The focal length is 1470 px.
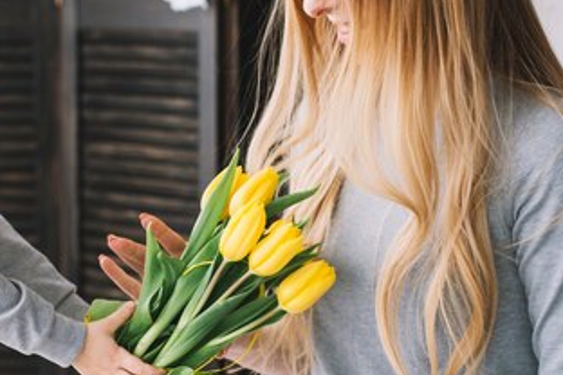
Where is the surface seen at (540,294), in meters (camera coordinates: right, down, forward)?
(0.25, 0.10, 1.43)

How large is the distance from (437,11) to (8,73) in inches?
97.0

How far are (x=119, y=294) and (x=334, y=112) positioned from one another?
2175mm

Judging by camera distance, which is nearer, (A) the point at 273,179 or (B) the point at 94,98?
(A) the point at 273,179

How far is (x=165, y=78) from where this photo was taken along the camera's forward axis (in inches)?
137

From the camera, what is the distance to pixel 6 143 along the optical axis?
12.4 ft

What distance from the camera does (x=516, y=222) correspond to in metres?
1.45

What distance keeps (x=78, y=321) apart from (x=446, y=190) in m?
0.59

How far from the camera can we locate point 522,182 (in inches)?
56.5

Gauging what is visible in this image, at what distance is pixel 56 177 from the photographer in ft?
12.4

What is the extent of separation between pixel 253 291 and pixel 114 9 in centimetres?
216

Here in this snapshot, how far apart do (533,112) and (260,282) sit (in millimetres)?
319

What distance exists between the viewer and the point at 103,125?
364 cm

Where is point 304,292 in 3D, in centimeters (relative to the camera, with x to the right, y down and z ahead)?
(2, 10, 144)

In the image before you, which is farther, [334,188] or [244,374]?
[244,374]

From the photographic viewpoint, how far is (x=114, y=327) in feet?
5.56

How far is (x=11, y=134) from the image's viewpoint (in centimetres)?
377

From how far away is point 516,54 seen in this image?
150cm

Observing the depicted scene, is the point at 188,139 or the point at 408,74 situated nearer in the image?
the point at 408,74

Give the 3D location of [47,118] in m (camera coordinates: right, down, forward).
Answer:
(-0.60, -0.18, 3.77)

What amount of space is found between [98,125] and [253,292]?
7.17 feet
